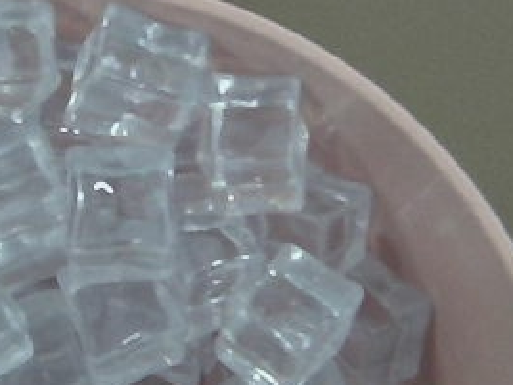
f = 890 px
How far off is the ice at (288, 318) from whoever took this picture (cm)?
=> 20.3 cm
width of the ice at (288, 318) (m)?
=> 0.032 m
